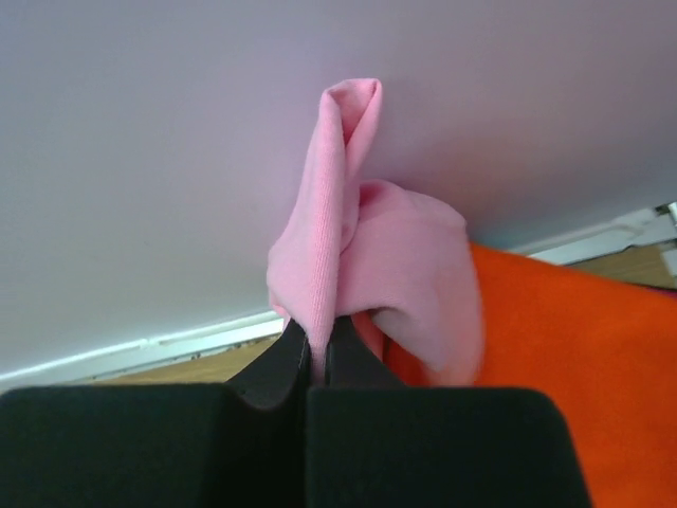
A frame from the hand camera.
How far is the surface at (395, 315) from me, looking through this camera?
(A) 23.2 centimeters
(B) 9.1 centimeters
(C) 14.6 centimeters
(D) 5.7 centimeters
C
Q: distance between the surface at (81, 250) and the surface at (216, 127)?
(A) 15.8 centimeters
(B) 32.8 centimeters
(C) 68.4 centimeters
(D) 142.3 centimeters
A
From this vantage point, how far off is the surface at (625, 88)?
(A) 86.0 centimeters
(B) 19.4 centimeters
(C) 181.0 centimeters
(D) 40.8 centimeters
B
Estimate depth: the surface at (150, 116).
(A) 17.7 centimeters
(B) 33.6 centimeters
A
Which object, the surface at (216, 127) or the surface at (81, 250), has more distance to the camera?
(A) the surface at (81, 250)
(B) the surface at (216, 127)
A
